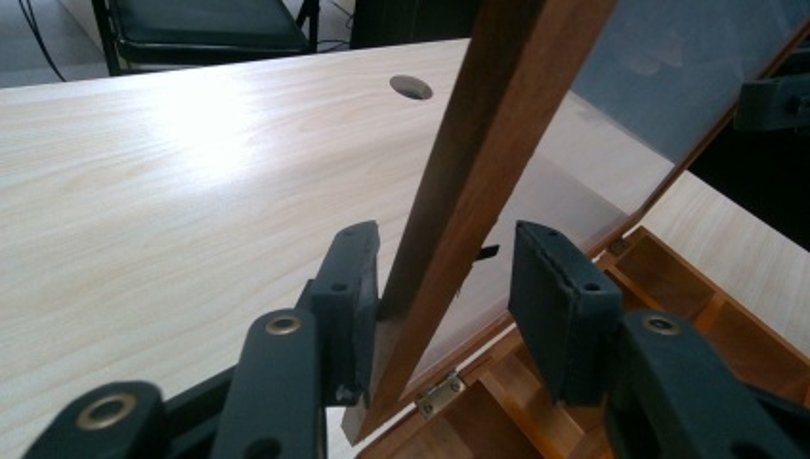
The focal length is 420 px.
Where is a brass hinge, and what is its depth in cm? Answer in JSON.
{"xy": [434, 398], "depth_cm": 17.3}
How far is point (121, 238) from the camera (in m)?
0.24
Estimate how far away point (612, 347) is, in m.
0.07
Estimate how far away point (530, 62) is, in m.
0.05
